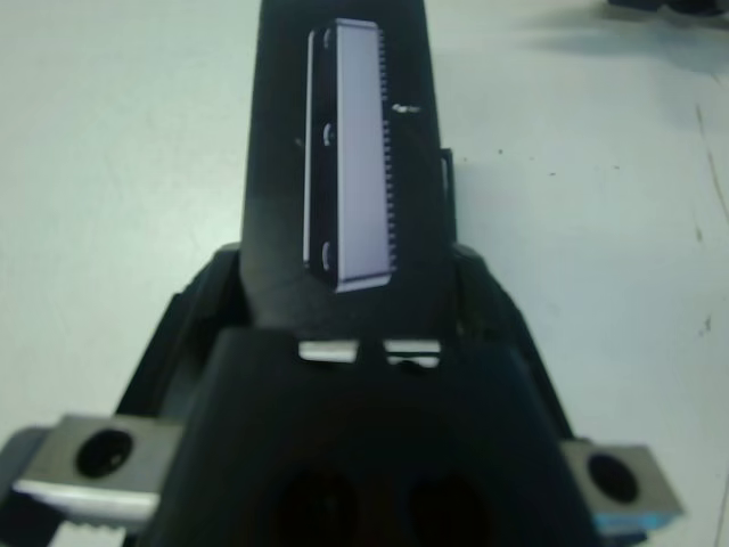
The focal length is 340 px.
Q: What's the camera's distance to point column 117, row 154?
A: around 21.6 cm
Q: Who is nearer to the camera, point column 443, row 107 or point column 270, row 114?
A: point column 270, row 114
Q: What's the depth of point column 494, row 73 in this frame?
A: around 20.3 cm
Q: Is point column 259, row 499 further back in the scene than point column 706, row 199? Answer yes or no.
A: no
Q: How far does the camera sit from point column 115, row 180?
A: around 21.4 cm
